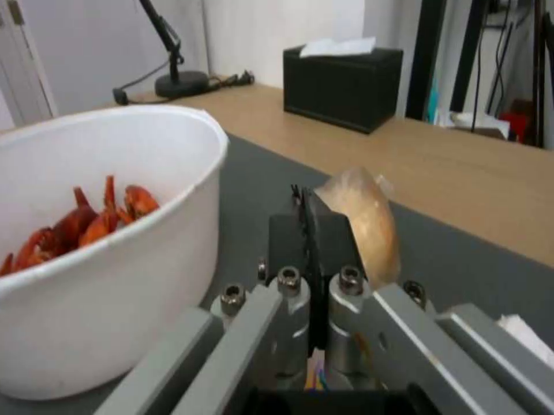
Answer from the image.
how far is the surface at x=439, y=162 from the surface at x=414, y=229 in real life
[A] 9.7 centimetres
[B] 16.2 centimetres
B
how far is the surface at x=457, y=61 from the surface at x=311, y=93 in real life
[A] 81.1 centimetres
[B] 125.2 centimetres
A
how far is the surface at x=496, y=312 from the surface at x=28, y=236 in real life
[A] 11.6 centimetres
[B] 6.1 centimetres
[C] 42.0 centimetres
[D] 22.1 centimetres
C
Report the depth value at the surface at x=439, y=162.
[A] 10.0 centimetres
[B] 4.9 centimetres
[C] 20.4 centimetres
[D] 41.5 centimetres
D
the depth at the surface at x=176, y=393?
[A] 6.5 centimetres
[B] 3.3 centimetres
A
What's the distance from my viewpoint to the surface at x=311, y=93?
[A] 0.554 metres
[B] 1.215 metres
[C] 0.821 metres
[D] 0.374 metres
A
